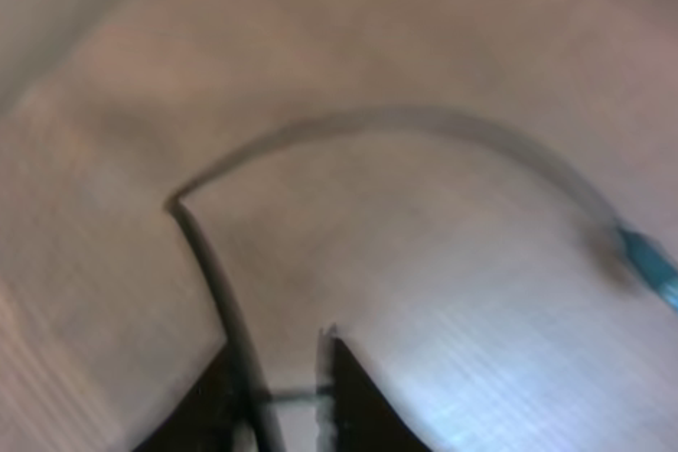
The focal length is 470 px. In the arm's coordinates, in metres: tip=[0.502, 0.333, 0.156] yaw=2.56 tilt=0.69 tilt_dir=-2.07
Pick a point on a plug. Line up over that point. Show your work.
Plug: at (659, 273)
Going straight down, the gripper lands at: (306, 326)
Error right in the image ≈ 0.180 m
Error up in the image ≈ 0.029 m
Image right, in the arm's axes = (cos(yaw), sin(yaw)) = (cos(2.56), sin(2.56)) = (-0.836, 0.549)
Image up, in the arm's axes = (-sin(yaw), cos(yaw)) = (-0.549, -0.836)
Move = error right * image right + error up * image up = 0.180 * (-0.836, 0.549) + 0.029 * (-0.549, -0.836) = (-0.166, 0.075) m
Target = tip + move = (0.502, 0.333) + (-0.166, 0.075) = (0.336, 0.408) m
Distance to move = sqrt((-0.166)^2 + 0.075^2) = 0.182 m
Already lined up (within 0.02 m)? 0.182 >= 0.02, so no
